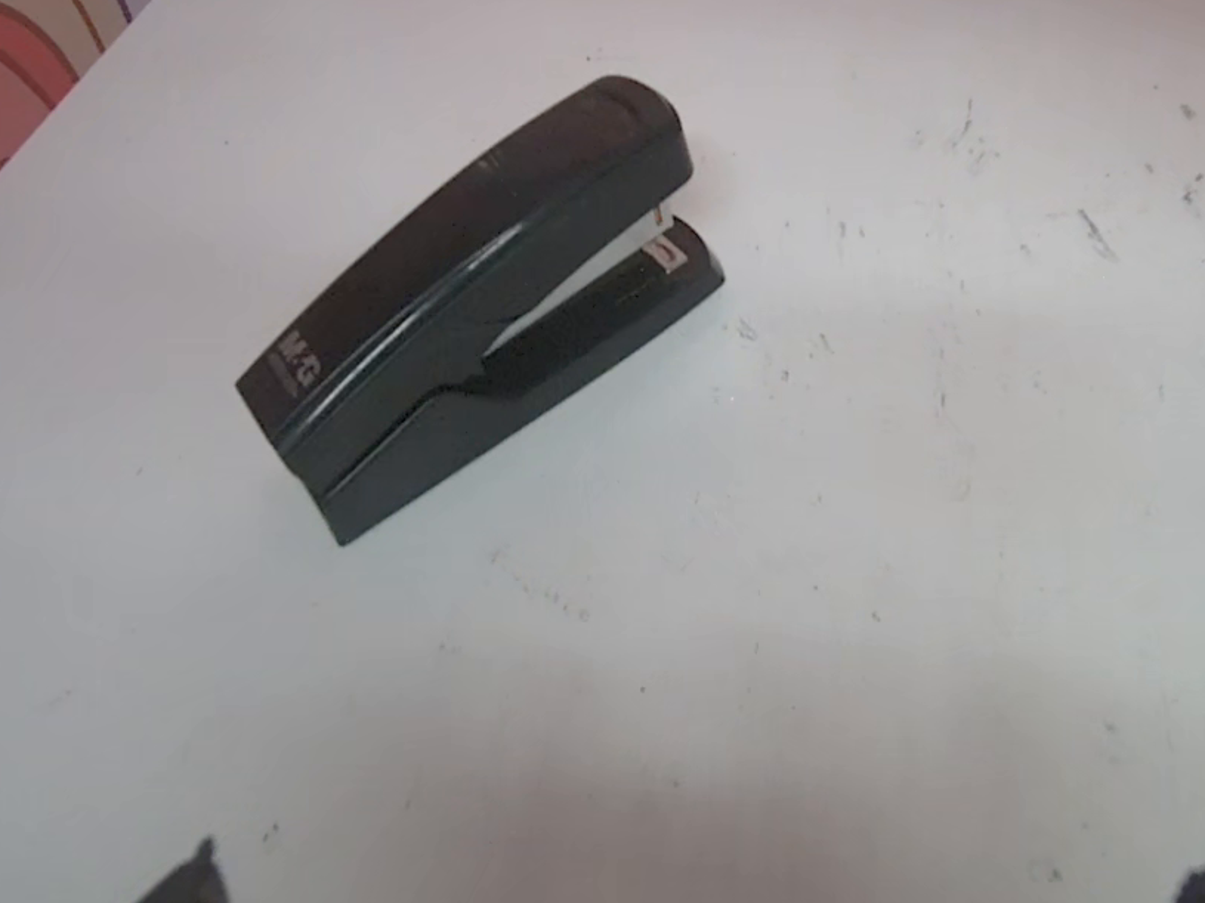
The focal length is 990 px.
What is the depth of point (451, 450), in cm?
20.5
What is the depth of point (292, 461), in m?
0.185
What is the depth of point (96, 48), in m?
0.387
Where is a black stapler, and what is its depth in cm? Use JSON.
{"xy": [482, 302], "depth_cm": 19.2}
